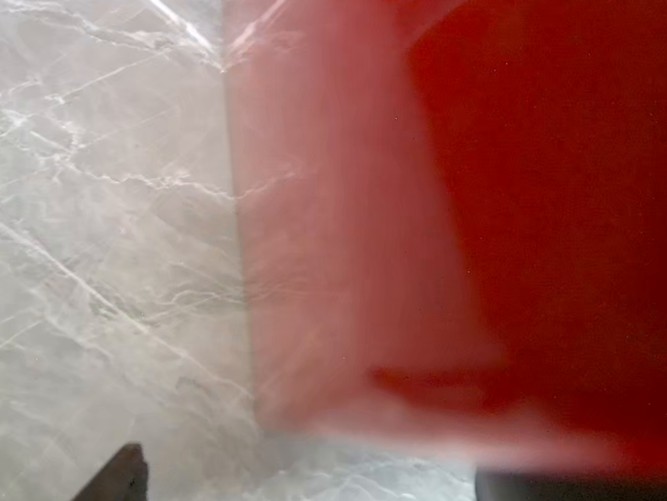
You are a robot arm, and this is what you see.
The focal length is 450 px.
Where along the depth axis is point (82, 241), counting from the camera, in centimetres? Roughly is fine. 19cm
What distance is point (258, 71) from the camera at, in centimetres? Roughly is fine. 22cm
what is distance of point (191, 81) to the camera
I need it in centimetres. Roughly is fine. 22cm
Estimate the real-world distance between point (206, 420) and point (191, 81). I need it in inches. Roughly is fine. 6in
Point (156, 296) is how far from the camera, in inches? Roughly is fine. 7in
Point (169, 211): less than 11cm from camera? no
